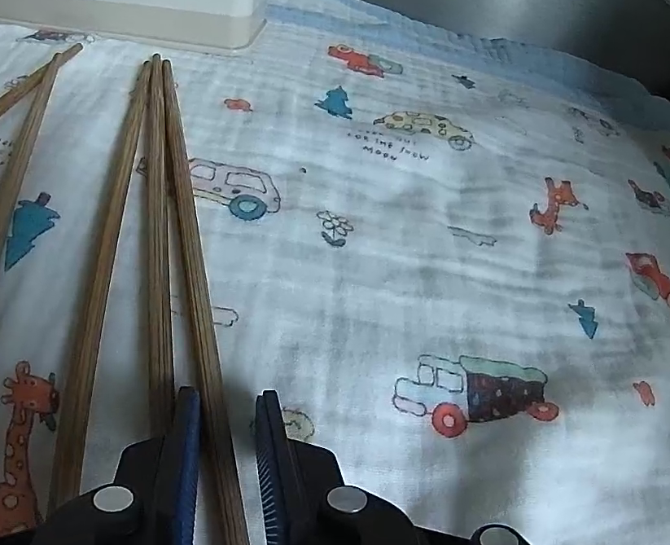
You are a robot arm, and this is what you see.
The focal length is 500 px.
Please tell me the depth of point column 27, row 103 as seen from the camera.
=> approx. 184 mm
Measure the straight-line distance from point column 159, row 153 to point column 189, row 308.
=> approx. 70 mm
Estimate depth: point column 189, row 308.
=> approx. 143 mm
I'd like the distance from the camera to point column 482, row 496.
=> approx. 123 mm
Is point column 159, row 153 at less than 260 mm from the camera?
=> yep
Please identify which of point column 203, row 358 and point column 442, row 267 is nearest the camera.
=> point column 203, row 358
